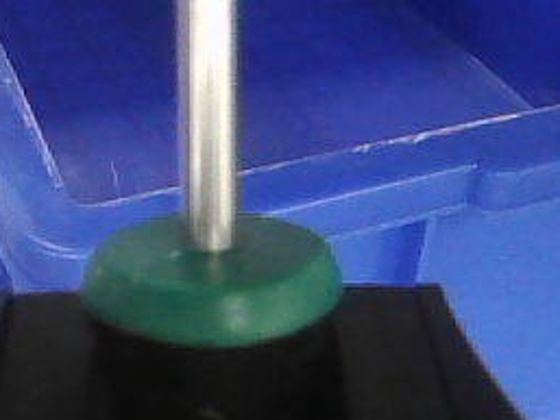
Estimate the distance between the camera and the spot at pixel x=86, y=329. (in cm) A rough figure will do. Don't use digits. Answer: Ten centimetres.
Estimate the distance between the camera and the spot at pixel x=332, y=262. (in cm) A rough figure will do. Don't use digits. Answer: Eleven centimetres.
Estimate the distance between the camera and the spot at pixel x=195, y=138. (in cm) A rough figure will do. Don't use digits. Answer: Eleven centimetres.
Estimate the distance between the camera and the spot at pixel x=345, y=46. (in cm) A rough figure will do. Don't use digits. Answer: Sixty-six centimetres.
